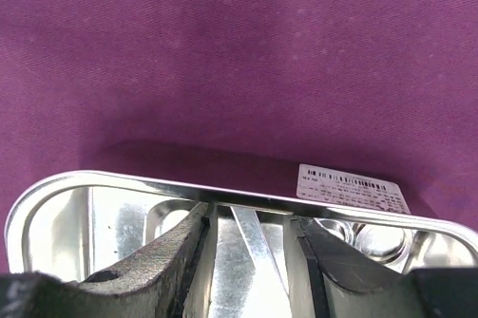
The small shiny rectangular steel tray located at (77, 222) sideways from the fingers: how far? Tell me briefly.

Probably 69 mm to the left.

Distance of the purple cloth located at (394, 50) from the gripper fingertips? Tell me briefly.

Something like 79 mm.

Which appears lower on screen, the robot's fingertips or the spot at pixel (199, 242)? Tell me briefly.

The spot at pixel (199, 242) is lower in the picture.

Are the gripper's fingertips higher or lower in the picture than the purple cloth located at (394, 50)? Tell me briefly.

The gripper's fingertips are lower in the picture.

